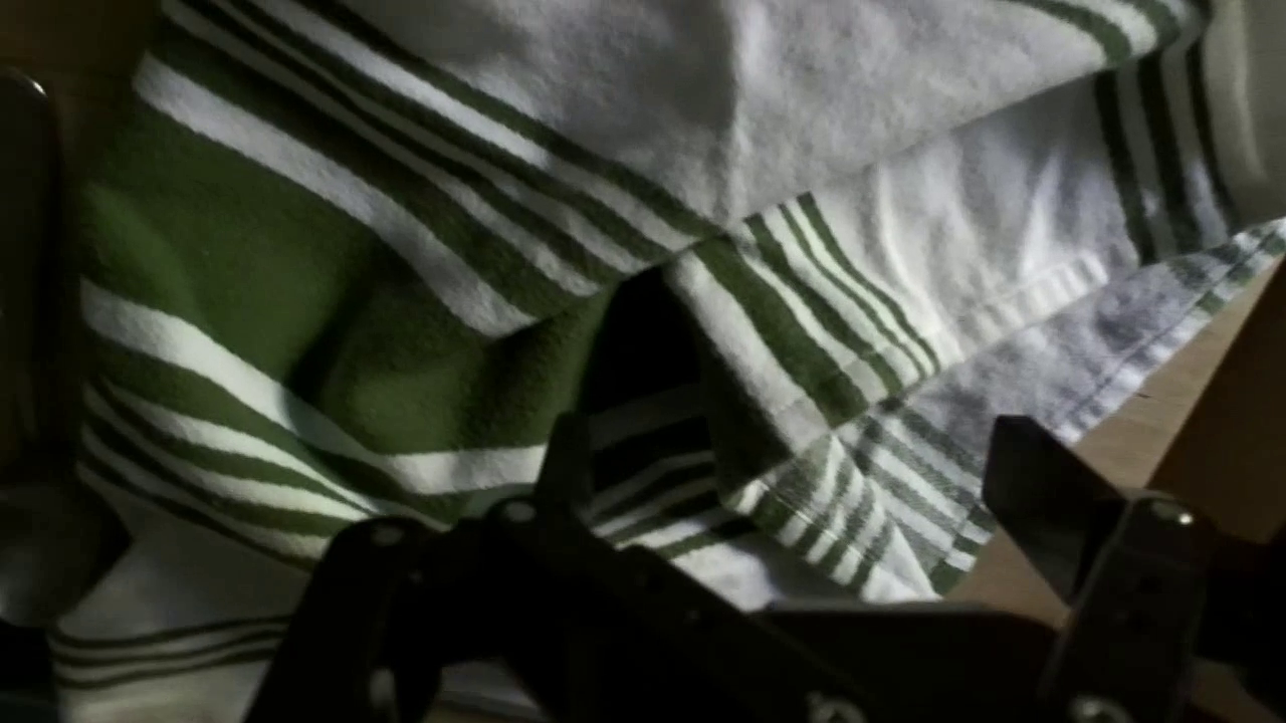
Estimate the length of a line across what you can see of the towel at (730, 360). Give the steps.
True size ≈ 33.9 cm
Endpoints: (91, 360), (1162, 360)
Size in the image = 1162 - 91 = 1071 px
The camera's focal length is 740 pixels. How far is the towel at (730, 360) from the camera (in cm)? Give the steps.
Distance = focal length · true size / size in the image = 740 · 33.9 / 1071 = 23.4 cm
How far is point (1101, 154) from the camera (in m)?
0.226
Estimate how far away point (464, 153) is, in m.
0.218
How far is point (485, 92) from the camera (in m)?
0.214
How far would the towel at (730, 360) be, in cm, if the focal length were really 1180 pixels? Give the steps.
Distance = focal length · true size / size in the image = 1180 · 33.9 / 1071 = 37.4 cm
